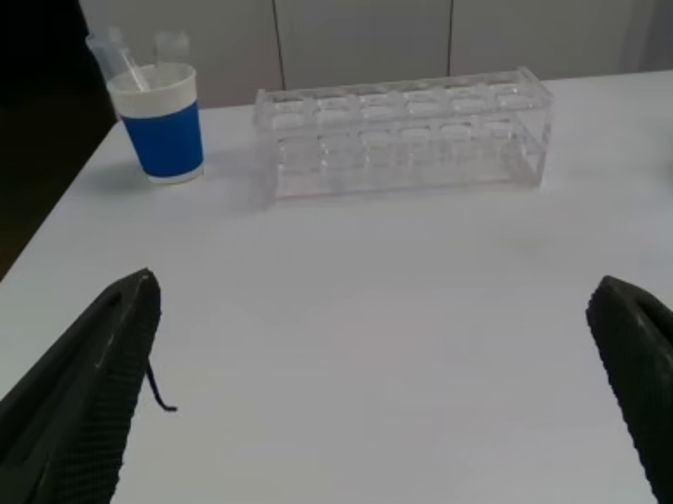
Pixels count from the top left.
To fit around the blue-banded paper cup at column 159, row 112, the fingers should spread 6 cm.
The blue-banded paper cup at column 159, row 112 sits 49 cm from the camera.
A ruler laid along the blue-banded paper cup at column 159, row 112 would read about 11 cm.
